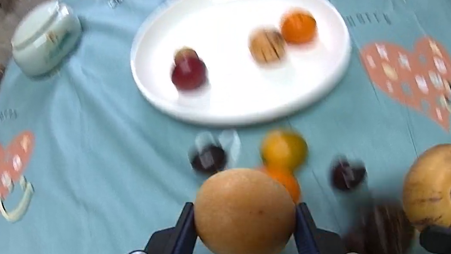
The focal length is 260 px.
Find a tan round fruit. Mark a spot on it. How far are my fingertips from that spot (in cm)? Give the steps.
Where the fingertips would meet: pixel (244, 209), depth ≈ 13.1 cm
Tan round fruit: pixel (243, 208), depth ≈ 10.0 cm
Forward = object depth - fingertip depth = 10.0 - 13.1 = -3.1 cm
Right of the fingertips ≈ 0.0 cm
Down from the fingertips ≈ -0.8 cm
Distance = √(forward² + right² + down²) = √((-3.1)² + 0.0² + (-0.8)²) = 3.2 cm
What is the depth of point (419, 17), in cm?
30.9
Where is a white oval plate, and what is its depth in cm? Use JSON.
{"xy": [214, 17], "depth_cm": 33.8}
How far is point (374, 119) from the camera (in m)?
0.249
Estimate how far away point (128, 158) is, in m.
0.253
